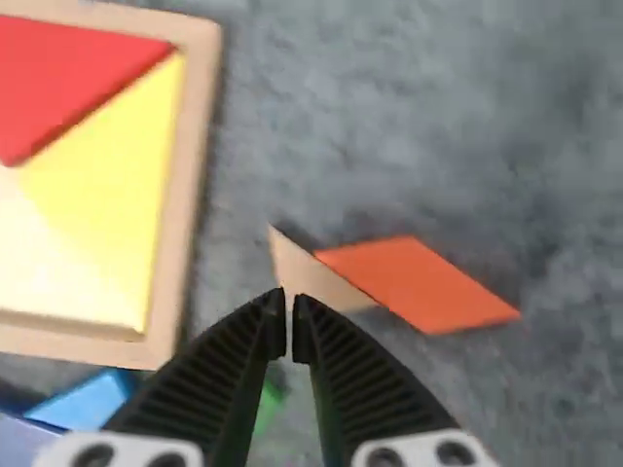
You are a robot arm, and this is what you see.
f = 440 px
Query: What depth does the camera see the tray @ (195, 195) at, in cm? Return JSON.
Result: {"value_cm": 14.9}
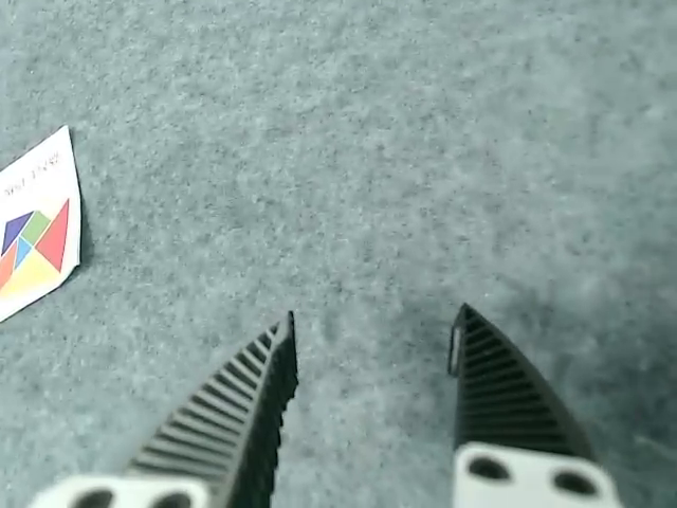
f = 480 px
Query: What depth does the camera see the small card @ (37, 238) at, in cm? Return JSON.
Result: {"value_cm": 25.2}
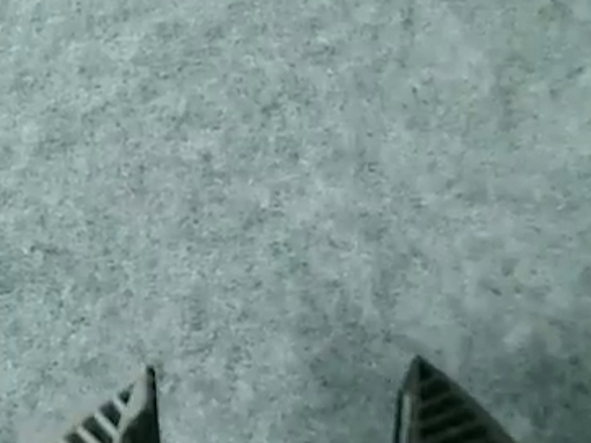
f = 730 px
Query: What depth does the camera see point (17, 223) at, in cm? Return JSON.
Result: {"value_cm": 21.3}
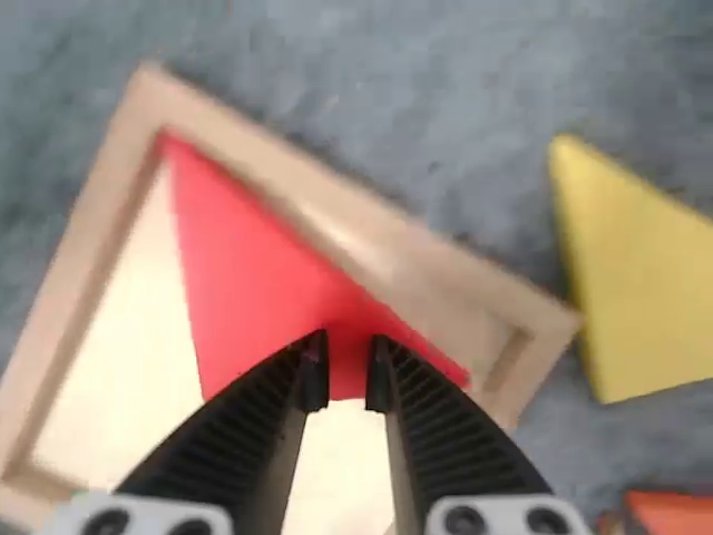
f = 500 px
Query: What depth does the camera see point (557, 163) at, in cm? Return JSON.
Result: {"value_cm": 11.5}
